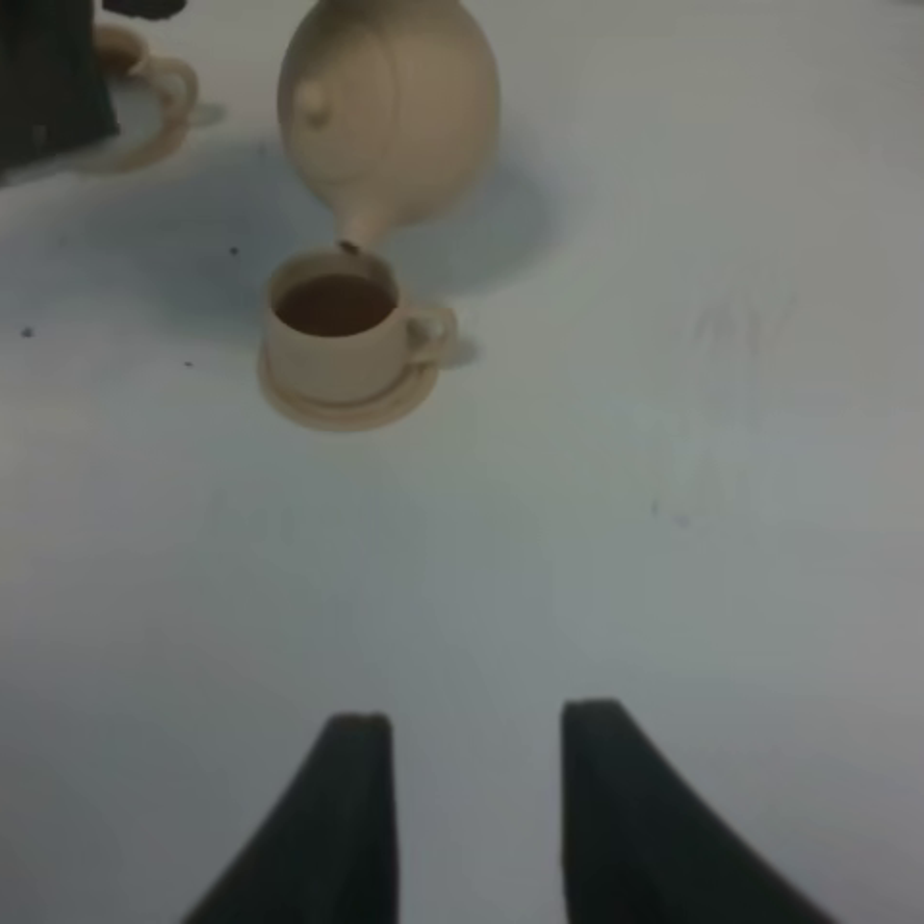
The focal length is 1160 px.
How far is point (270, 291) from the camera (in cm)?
44.2
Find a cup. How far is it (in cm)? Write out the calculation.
Position in the image: (345, 341)
Edges: (266, 329), (457, 329)
Size in pixels = 457 - 266 = 191 px
Physical size ≈ 7.7 cm
Distance from the camera = focal length * physical size / size in pixels = 1160 * 7.7 / 191 = 46.8 cm
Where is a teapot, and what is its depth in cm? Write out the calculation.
Position in the image: (389, 81)
Edges: (280, 125), (497, 125)
Size in pixels = 497 - 280 = 217 px
Physical size ≈ 8.1 cm
Distance from the camera = focal length * physical size / size in pixels = 1160 * 8.1 / 217 = 43.3 cm
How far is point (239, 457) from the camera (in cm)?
45.1
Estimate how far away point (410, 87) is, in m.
0.411
